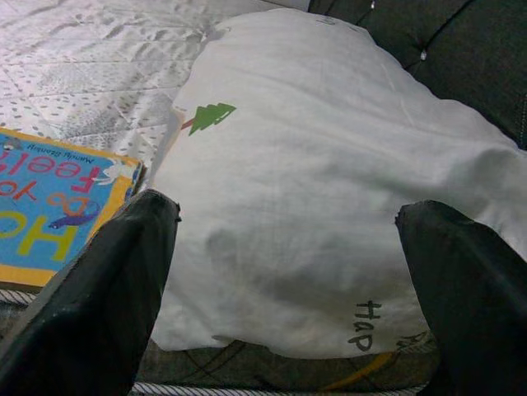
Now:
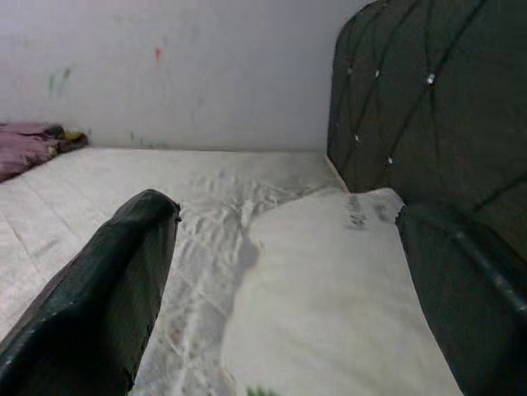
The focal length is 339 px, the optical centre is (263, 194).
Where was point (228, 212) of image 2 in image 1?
[192, 33]
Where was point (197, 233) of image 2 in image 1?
[156, 40]
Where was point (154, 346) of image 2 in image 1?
[102, 110]
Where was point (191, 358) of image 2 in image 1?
[140, 126]
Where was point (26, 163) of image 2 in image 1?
out of view
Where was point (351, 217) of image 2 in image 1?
[324, 19]
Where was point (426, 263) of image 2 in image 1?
on the gripper
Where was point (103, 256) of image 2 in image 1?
on the gripper
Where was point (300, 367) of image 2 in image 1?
[252, 89]
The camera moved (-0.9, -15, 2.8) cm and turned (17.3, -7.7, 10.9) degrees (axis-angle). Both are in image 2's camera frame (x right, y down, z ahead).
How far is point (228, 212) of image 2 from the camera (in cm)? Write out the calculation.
Same point in image 1: (192, 33)
Lens distortion: small
Corrected for the turn = (192, 33) rotated by (-17.3, 7.7, -10.9) degrees = (226, 157)
Parallax in y = 157 - 212 = -55 px
Pixels from centre = 157 - 194 = -37 px
Depth = (focal length * move down - pixels from centre * move ahead) / parallax = (339 * (-15) - (-37) * 2.8) / (-55) = (-5085 - (-103.6)) / (-55) = -4981.4 / (-55) = 90.6 cm
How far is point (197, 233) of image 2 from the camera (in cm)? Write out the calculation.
Same point in image 1: (156, 40)
Lens distortion: small
Corrected for the turn = (156, 40) rotated by (-17.3, 7.7, -10.9) degrees = (195, 170)
Parallax in y = 170 - 233 = -63 px
Pixels from centre = 170 - 194 = -24 px
Depth = (focal length * move down - pixels from centre * move ahead) / parallax = (339 * (-15) - (-24) * 2.8) / (-63) = (-5085 - (-67.2)) / (-63) = -5017.8 / (-63) = 79.6 cm
